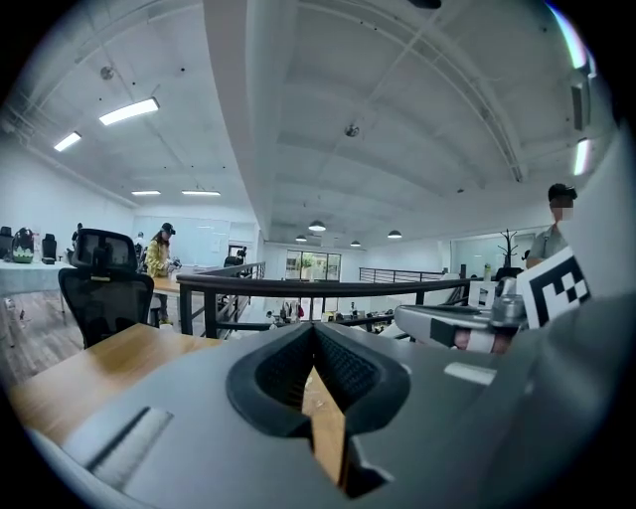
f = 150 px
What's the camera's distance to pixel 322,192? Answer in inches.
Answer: 205.1 inches
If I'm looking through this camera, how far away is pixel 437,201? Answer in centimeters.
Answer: 478.0 centimeters
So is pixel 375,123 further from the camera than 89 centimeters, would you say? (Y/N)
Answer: Y
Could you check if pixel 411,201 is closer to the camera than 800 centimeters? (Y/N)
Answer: Y
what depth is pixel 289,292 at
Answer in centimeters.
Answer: 75.5 centimeters
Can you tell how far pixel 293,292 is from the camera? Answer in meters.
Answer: 0.761 meters
